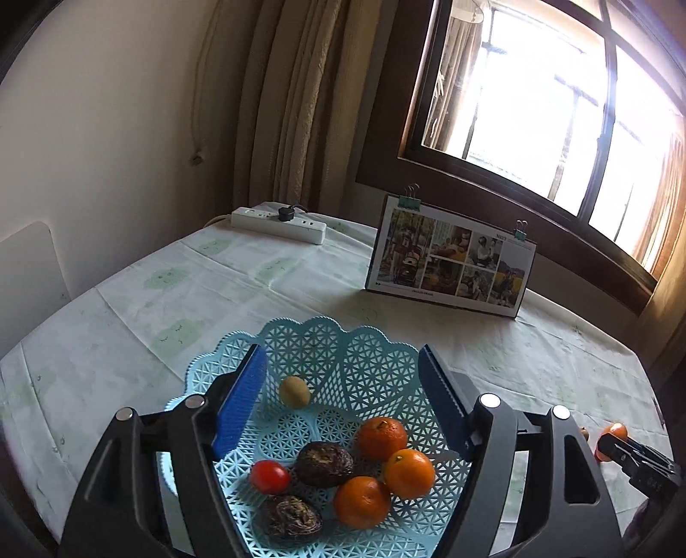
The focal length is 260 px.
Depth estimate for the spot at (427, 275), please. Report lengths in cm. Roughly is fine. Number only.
39
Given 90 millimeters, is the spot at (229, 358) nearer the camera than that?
nope
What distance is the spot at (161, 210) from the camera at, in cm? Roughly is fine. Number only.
59
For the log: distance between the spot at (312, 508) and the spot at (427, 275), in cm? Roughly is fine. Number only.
34
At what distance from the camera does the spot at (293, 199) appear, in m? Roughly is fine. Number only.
0.74
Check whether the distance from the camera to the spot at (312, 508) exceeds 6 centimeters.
yep
